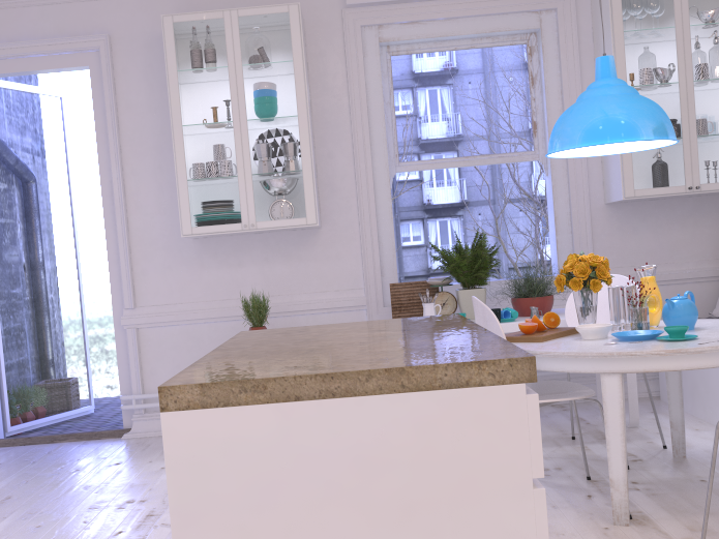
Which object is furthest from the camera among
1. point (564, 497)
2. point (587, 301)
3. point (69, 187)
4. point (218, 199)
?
point (69, 187)

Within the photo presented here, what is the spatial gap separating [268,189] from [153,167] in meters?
0.88

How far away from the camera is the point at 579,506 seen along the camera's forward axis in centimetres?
355

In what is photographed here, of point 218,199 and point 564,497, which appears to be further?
point 218,199

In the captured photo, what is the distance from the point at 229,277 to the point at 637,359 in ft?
10.5

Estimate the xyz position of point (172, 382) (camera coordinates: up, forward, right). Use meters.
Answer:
(-0.20, 1.62, -0.33)

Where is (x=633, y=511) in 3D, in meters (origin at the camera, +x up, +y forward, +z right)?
(-0.91, 3.43, 1.02)

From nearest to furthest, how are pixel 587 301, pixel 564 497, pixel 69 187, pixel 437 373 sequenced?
1. pixel 437 373
2. pixel 564 497
3. pixel 587 301
4. pixel 69 187

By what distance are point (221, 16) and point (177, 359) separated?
2137 millimetres

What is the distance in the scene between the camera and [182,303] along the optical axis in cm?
584

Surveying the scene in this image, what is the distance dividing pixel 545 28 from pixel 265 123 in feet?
6.23

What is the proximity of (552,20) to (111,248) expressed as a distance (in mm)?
3159

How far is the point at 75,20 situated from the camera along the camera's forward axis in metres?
5.81

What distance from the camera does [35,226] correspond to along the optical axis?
6.48m

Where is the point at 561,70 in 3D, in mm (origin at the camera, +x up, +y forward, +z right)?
(1246, 5845, 1266)

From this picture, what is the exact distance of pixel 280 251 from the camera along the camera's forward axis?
5.84 m

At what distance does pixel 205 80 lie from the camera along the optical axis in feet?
17.8

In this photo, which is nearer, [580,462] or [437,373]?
[437,373]

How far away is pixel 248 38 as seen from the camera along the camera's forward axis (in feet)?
17.8

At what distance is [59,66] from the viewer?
19.2 feet

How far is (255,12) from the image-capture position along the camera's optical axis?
5.42 metres

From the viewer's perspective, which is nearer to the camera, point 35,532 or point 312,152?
point 35,532

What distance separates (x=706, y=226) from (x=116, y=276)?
3764 mm
